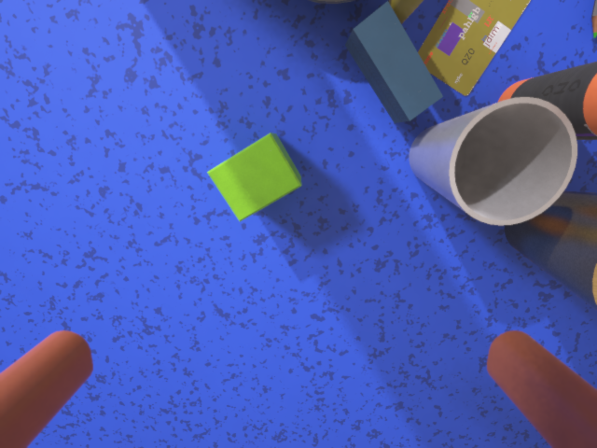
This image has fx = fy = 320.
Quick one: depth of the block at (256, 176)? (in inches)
8.5

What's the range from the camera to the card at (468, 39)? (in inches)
9.7

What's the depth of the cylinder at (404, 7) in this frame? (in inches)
7.9

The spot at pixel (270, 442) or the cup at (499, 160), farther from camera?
spot at pixel (270, 442)

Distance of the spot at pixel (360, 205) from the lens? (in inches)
11.1

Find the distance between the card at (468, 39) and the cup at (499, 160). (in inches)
3.9

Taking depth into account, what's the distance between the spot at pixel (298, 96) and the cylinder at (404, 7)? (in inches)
3.7

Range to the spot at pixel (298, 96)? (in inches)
10.1

